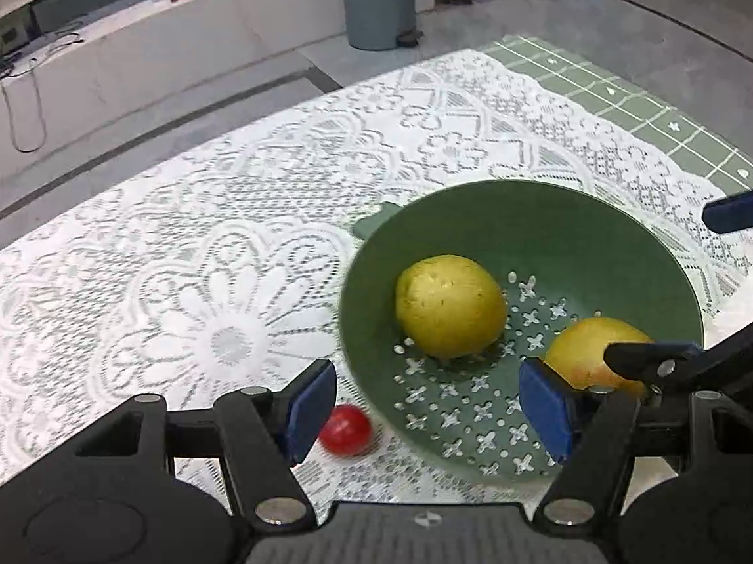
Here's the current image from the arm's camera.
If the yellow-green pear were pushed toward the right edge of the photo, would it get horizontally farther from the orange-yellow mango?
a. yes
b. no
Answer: b
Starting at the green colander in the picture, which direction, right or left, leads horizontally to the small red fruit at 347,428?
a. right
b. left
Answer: b
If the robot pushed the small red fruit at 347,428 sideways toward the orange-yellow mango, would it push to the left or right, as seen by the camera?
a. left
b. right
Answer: b
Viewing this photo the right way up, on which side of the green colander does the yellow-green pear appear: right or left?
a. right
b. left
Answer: b
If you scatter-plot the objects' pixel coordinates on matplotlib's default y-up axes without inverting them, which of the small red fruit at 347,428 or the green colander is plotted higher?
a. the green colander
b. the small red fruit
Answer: b
